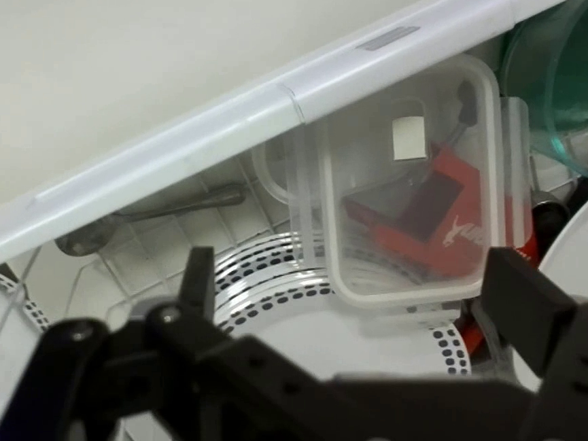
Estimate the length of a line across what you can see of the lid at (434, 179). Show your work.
True span ≈ 13.5 cm
Edges: (321, 187), (502, 175)
Span in pixels = √((502 − 321)² + (187 − 175)²) = 181 px
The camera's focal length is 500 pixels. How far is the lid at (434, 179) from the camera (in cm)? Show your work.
Distance = focal length × true span ÷ span in pixels = 500 × 13.5 ÷ 181 = 37.3 cm
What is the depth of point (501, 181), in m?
0.372
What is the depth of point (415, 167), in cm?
37.6
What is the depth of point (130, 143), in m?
0.368
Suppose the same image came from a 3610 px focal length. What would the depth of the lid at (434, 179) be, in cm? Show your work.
Distance = focal length × true span ÷ span in pixels = 3610 × 13.5 ÷ 181 = 269.3 cm
